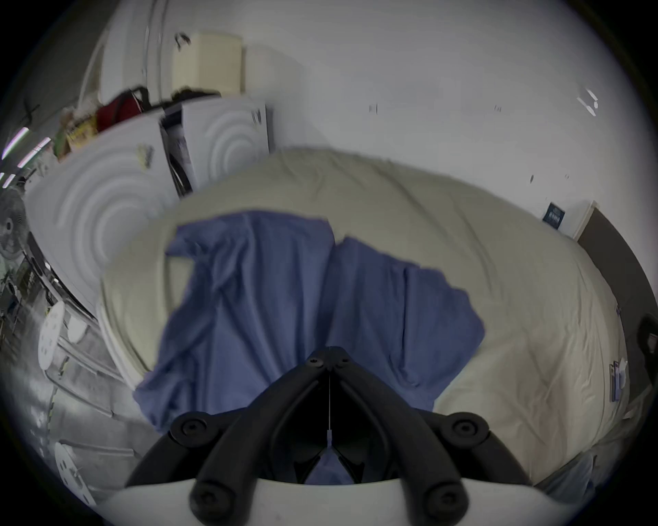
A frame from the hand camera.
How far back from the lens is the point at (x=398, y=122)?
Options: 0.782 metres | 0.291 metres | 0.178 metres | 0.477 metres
0.782 metres
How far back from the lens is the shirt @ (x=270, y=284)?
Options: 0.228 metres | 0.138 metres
0.228 metres
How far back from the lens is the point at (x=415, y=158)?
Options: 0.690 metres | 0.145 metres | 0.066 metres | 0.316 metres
0.690 metres
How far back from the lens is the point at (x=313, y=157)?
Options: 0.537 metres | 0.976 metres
0.537 metres
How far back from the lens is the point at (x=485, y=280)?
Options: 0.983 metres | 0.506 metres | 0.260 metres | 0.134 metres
0.260 metres
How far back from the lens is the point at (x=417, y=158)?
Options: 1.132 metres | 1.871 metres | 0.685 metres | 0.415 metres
0.685 metres
